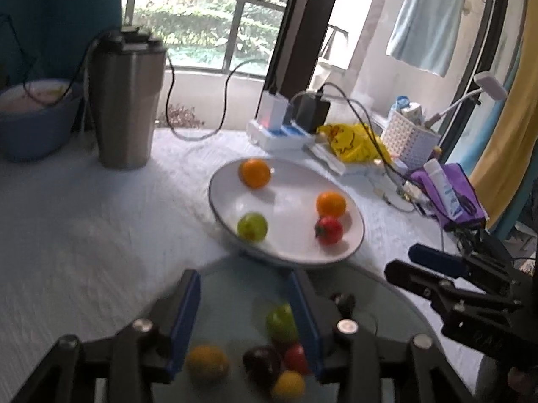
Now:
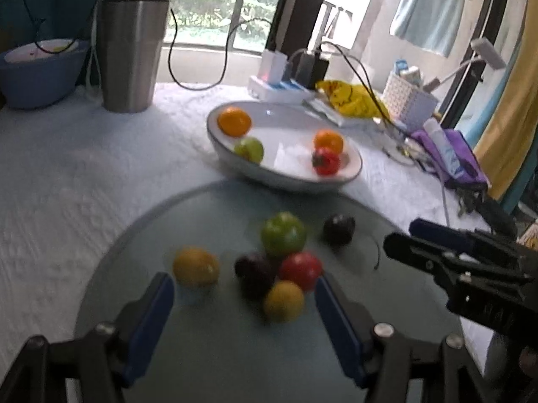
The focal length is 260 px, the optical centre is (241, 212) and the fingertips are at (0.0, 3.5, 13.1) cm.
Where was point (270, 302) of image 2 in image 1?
[275, 391]
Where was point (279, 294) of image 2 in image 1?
[283, 384]
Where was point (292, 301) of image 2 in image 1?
[295, 388]
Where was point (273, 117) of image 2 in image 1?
[275, 175]
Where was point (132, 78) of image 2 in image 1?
[129, 136]
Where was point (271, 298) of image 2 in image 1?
[277, 387]
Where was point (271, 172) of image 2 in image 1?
[275, 255]
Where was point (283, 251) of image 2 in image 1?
[287, 341]
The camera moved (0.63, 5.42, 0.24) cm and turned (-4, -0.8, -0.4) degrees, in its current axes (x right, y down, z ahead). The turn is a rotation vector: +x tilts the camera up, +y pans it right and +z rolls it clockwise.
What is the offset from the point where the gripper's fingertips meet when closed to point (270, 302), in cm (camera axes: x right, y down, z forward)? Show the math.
In image 1: (275, 391)
Lens distortion: too large to triangulate
Estimated depth ≈ 14.1 cm
Right of the camera ≈ 1.7 cm
Down from the camera ≈ 5.1 cm
From the fingertips = (right, down, depth) - fingertips = (1.7, 5.1, 14.1) - (0.0, 3.5, 13.1) = (1.7, 1.6, 1.0) cm
Between the fingers? no
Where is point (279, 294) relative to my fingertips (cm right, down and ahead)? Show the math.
In image 1: (283, 384)
Lens distortion: too large to triangulate
Estimated depth ≈ 14.2 cm
Right of the camera ≈ 2.2 cm
Down from the camera ≈ 4.7 cm
From the fingertips = (right, down, depth) - fingertips = (2.2, 4.7, 14.2) - (0.0, 3.5, 13.1) = (2.2, 1.2, 1.1) cm
Between the fingers? maybe
